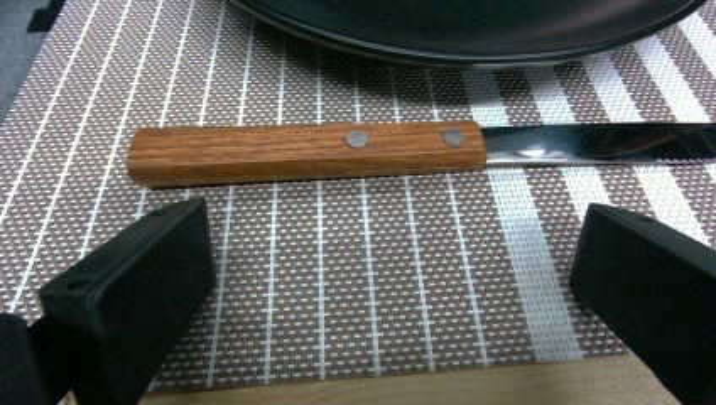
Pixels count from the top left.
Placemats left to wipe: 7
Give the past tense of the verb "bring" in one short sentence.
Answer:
The past tense of "bring" is "brought".
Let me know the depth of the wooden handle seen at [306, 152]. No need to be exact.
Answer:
Estimated at 4 inches.
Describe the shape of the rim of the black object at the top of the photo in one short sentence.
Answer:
The visible part of its rim is curved.
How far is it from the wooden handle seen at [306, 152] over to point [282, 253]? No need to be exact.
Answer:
Roughly 1 inch.
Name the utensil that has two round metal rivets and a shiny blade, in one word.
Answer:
Knife
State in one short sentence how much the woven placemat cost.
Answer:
I can't tell from the photo how much the placemat cost.
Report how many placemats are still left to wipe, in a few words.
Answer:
7 placemats left
